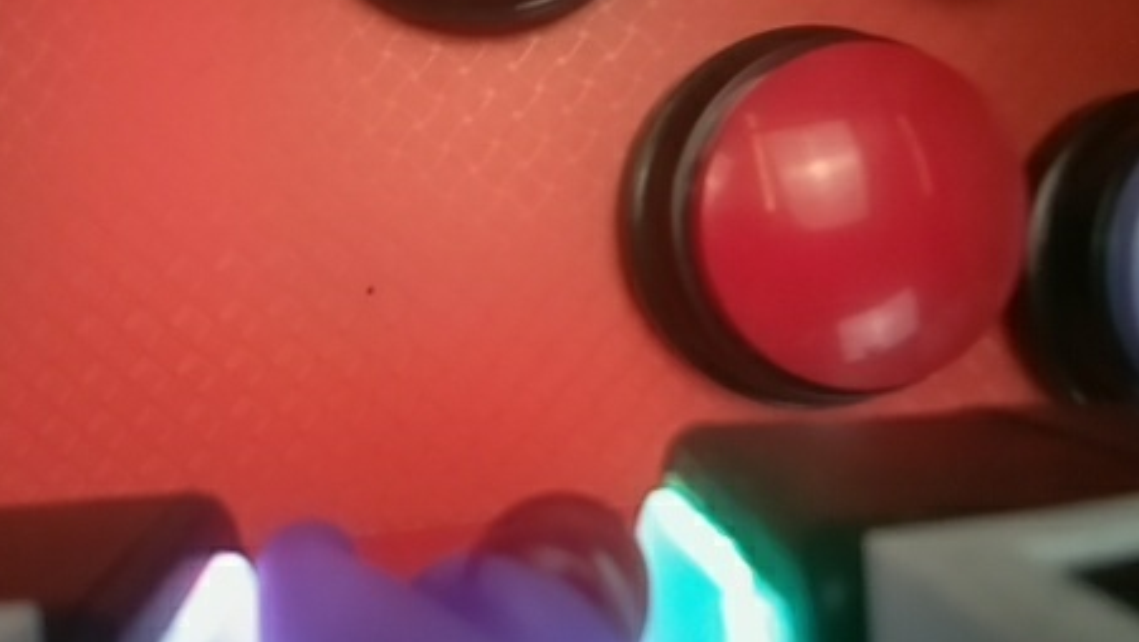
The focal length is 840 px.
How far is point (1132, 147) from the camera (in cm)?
17.7
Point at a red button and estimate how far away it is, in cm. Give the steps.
Position in the image: (854, 198)
Opposite edges: (769, 72), (943, 363)
Size in the image = √((943 − 769)² + (363 − 72)²) = 339 px
Real size ≈ 7.1 cm
Distance = focal length × real size ÷ size in the image = 840 × 7.1 ÷ 339 = 17.6 cm
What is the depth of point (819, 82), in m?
0.168
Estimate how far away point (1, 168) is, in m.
0.191
